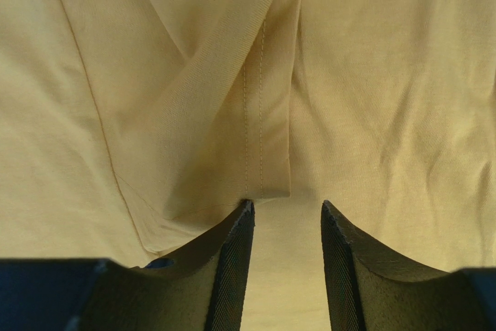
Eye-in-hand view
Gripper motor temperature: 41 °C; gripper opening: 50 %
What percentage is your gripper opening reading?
50 %
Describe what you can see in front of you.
Tan-yellow fabric fills the view, with a folded section that has a stitched hem lying across it and some wrinkles on the right. Two dark gripper fingers reach in from the bottom, one on each side, with a gap between them.
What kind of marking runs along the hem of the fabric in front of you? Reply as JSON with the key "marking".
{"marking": "parallel lines of stitching"}
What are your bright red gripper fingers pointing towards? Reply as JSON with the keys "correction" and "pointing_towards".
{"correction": "the gripper fingers are black, not bright red", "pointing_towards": "tan-yellow fabric"}
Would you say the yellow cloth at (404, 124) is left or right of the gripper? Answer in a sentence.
Relative to the gripper, the yellow cloth at (404, 124) is on the right.
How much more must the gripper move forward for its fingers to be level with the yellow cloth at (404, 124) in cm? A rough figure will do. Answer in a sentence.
The remaining forward travel before the fingers are even with the yellow cloth at (404, 124) is 3 cm.
